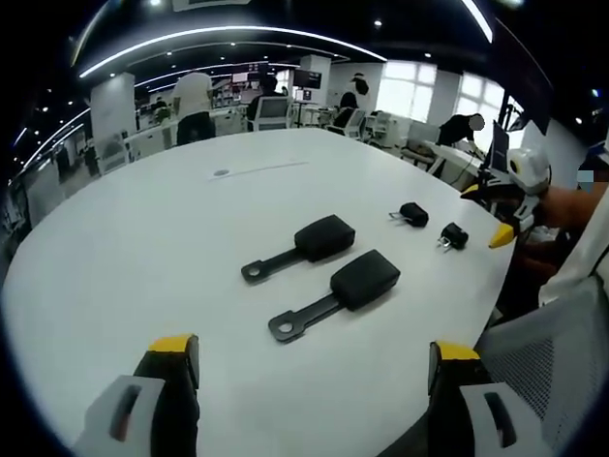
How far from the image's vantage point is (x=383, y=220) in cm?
35.4

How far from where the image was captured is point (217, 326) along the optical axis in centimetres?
17.1

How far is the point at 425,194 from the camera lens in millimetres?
495

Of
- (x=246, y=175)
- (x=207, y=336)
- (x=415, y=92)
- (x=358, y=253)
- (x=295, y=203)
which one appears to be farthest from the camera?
(x=415, y=92)

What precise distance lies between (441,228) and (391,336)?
0.939ft

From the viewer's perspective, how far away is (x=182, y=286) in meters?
0.203

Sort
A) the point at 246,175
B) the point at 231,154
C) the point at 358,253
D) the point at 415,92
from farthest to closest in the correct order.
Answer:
the point at 415,92
the point at 231,154
the point at 246,175
the point at 358,253

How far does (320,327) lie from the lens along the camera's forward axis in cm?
18.5

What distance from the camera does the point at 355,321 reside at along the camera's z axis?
7.58 inches

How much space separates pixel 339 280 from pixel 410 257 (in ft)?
0.463

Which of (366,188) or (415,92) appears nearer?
(366,188)

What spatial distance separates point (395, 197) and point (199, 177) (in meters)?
0.465

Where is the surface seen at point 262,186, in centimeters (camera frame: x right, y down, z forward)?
(-8.5, -8.7, 41.1)

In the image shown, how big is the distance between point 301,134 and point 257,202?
68.5 cm

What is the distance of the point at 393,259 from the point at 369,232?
63 millimetres

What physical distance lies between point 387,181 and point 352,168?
105mm

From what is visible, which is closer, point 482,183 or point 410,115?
point 482,183

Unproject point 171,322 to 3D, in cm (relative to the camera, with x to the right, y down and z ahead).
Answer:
(-13.9, 9.4, 16.5)

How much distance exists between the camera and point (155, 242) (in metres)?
0.255

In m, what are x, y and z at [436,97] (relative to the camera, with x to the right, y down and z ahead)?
(2.465, -2.593, 2.749)

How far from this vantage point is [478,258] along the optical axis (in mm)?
295

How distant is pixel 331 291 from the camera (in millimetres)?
221

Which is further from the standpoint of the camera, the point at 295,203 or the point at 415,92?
the point at 415,92
